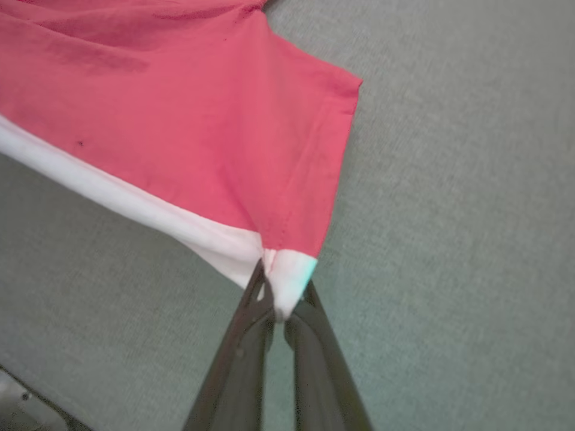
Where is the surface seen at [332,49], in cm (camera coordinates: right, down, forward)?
(3.4, -12.4, 23.2)

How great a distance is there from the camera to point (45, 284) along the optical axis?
0.603 feet

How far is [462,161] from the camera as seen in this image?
8.32 inches

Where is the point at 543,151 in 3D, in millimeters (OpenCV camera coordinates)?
(189, -48, 223)

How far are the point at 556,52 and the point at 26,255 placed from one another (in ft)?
1.505

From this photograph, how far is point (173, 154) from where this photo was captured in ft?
0.566

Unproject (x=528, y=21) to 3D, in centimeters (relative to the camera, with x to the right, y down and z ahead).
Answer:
(22.2, -17.9, 28.2)

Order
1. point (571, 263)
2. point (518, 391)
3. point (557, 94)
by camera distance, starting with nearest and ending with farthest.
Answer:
point (518, 391)
point (571, 263)
point (557, 94)

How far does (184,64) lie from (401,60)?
0.525 feet

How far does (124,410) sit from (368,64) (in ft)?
0.957

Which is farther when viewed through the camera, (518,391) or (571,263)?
(571,263)

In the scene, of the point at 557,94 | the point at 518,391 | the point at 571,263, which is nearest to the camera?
the point at 518,391

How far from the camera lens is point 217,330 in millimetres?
177

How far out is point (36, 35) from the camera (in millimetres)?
187

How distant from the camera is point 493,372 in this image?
0.174 meters

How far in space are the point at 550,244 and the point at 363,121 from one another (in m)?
0.153

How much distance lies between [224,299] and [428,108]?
0.197 metres

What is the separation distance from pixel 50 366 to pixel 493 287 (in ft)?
0.955

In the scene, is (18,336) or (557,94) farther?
(557,94)

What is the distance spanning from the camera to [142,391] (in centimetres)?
17.2

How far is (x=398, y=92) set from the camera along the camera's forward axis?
22.5cm

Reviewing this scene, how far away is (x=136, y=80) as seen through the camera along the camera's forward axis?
7.57 inches
